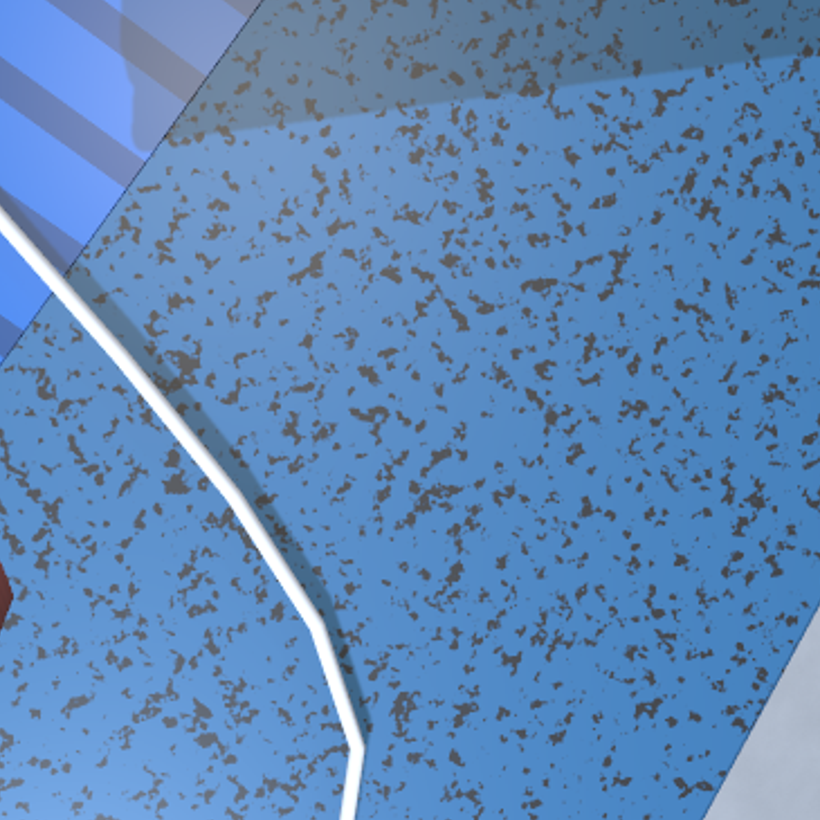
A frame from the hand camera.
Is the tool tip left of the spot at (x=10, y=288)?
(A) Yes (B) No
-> B
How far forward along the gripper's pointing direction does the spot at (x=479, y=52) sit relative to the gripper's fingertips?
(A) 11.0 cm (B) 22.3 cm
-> A
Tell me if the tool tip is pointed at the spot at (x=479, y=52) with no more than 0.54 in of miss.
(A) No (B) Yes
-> A
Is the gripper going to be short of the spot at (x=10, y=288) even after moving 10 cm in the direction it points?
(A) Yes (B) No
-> B
